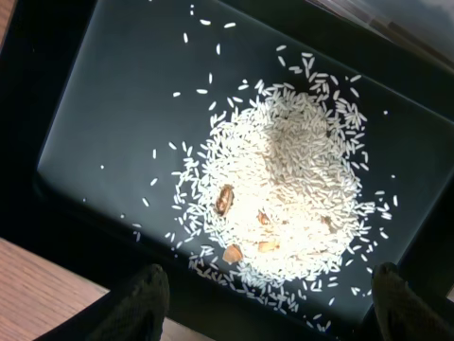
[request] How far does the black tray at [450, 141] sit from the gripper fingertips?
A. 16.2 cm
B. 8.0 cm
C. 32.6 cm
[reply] A. 16.2 cm
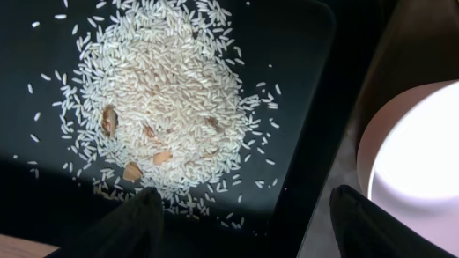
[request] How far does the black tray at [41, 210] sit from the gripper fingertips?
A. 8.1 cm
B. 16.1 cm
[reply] B. 16.1 cm
